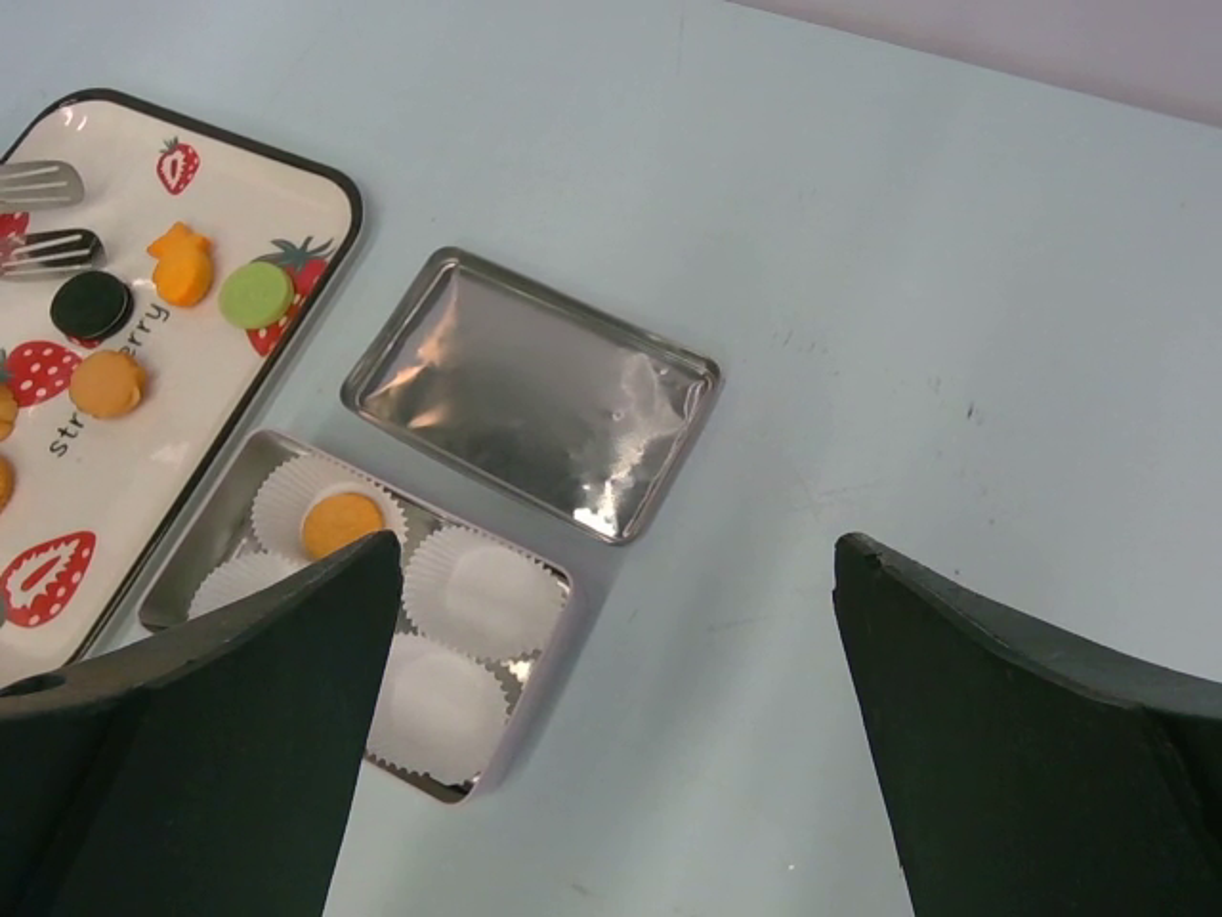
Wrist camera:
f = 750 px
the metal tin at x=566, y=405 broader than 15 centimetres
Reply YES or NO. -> NO
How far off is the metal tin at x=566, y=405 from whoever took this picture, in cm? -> The metal tin at x=566, y=405 is at a depth of 42.1 centimetres.
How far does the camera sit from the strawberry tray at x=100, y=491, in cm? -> The distance from the camera to the strawberry tray at x=100, y=491 is 42.5 centimetres.
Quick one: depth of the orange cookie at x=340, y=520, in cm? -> Seen from the camera, the orange cookie at x=340, y=520 lies at a depth of 39.9 centimetres.
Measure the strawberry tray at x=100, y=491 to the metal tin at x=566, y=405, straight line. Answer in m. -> The actual distance between the strawberry tray at x=100, y=491 and the metal tin at x=566, y=405 is close to 0.274 metres.
